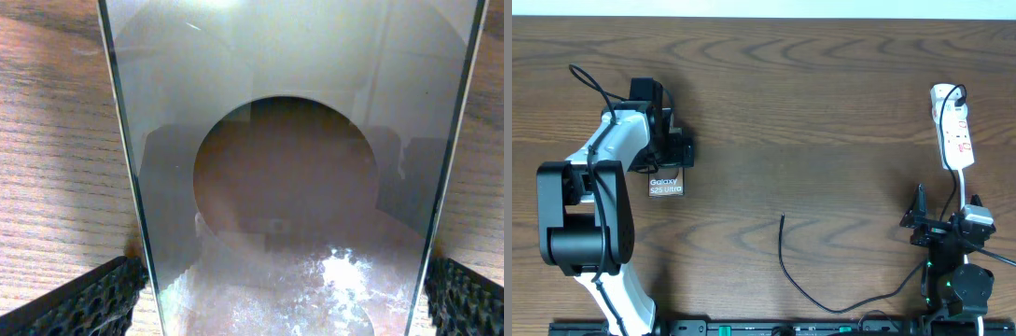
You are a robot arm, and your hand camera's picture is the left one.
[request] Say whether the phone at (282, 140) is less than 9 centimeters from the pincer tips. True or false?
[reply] True.
